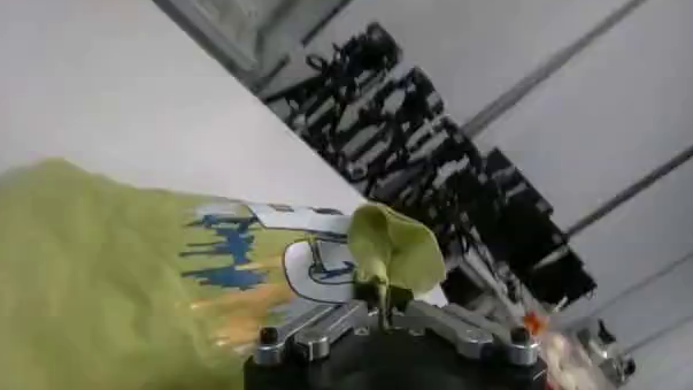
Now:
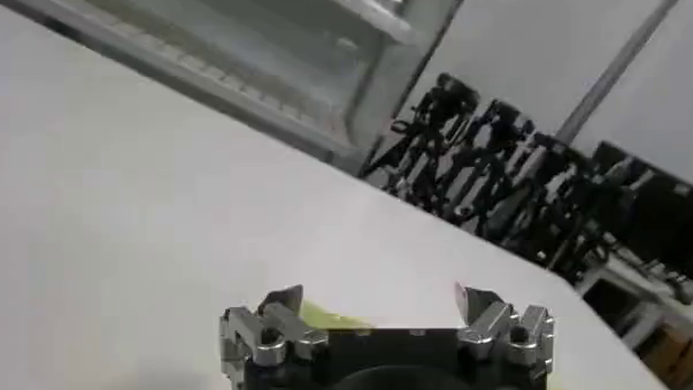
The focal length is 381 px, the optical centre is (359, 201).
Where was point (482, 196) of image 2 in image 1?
[377, 161]
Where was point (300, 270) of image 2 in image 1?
[91, 134]
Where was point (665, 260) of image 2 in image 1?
[510, 263]
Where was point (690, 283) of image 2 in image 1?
[522, 286]
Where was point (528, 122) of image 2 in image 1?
[440, 102]
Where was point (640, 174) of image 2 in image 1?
[516, 184]
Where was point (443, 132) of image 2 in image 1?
[357, 81]
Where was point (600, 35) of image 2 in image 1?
[525, 47]
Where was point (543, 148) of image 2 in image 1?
[445, 134]
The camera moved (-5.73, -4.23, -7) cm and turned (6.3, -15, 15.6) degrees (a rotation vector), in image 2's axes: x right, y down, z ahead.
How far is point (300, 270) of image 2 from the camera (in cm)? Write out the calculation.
Match in image 1: (91, 134)
Lens distortion: small
Without the rotation = (91, 134) rotated by (-6.3, 15, -15.6) degrees = (218, 234)
Disparity in x = 218 − 300 = -82 px
Pixels from centre = 218 − 359 = -141 px
Depth = (focal length × move right − pixels from centre × move ahead) / disparity = (381 × (-5.73) − (-141) × (-7)) / (-82) = (-2183.13 − 987) / (-82) = -3170.13 / (-82) = 38.7 cm
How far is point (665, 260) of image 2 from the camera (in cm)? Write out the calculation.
Match in image 1: (510, 263)
Lens distortion: small
Without the rotation = (510, 263) rotated by (-6.3, 15, -15.6) degrees = (666, 254)
Disparity in y = 254 − 260 = -6 px, too small to triangulate
Depth by eye ≈ 170.3 cm
